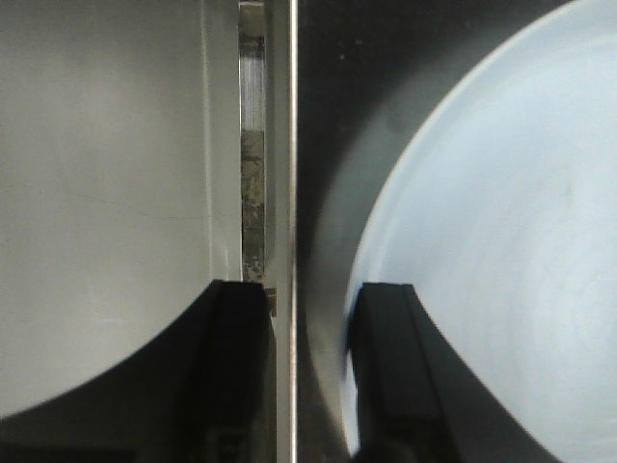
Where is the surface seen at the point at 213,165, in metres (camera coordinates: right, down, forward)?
(-0.148, -0.081, 0.848)

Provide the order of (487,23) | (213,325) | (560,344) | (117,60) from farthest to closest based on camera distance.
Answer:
(117,60) → (560,344) → (487,23) → (213,325)

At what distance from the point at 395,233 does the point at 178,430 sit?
80 mm

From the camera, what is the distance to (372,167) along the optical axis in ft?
0.402

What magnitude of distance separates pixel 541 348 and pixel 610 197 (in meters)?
0.049

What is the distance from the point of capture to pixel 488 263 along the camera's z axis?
0.137m

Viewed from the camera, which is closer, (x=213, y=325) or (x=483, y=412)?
(x=483, y=412)

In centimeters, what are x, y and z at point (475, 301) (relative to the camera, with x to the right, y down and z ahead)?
(5.2, 2.6, 13.8)

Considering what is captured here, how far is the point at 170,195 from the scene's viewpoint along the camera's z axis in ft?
2.819

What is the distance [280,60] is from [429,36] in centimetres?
3.8

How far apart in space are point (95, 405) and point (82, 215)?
0.858 m

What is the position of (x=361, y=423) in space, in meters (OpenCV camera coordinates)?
(0.012, 0.040, 0.090)

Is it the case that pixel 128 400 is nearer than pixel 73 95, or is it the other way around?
pixel 128 400

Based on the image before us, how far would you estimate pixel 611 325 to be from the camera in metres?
0.145

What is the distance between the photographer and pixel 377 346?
0.288 ft

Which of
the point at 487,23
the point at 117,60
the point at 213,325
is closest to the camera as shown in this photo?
the point at 213,325

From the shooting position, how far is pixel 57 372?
2.717ft

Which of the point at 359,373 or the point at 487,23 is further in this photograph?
the point at 487,23

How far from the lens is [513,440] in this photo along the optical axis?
0.216 ft

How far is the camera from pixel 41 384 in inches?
32.13

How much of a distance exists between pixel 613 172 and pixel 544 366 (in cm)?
6.0

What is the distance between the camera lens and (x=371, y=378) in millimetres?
83

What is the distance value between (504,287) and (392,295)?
51mm
